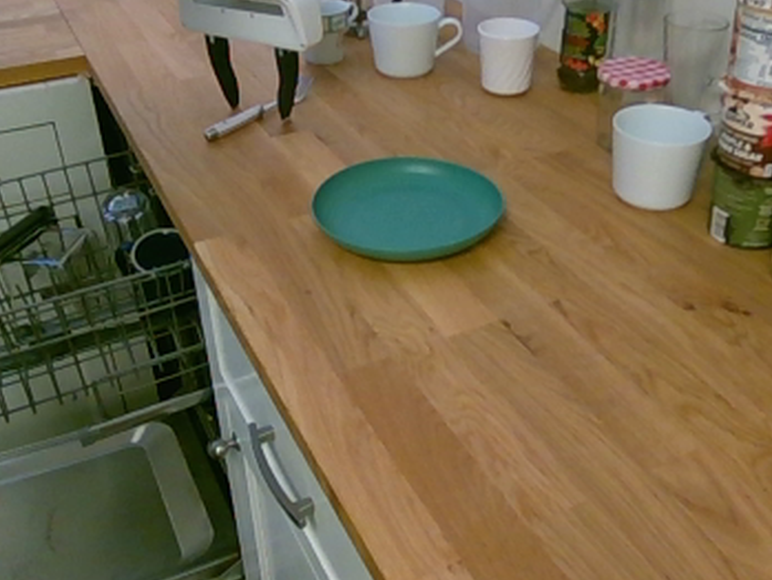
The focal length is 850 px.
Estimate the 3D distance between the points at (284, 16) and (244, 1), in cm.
6.3
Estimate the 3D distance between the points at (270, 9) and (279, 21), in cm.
1.8
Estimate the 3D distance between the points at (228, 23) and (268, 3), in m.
0.074
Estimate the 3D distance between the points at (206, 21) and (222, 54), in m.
0.045
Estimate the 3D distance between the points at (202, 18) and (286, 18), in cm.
13.9
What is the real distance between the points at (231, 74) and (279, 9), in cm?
14.7
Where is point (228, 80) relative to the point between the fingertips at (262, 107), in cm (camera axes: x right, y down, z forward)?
-4.1, -3.3, -0.8
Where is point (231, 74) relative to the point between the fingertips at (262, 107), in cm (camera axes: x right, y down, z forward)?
-3.8, -4.2, -0.8
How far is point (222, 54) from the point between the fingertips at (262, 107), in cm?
8.2
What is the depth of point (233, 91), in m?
1.114
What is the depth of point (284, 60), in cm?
103.4
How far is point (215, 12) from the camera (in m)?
1.045
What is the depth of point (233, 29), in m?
1.044
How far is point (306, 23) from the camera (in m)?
0.989
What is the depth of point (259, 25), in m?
1.017
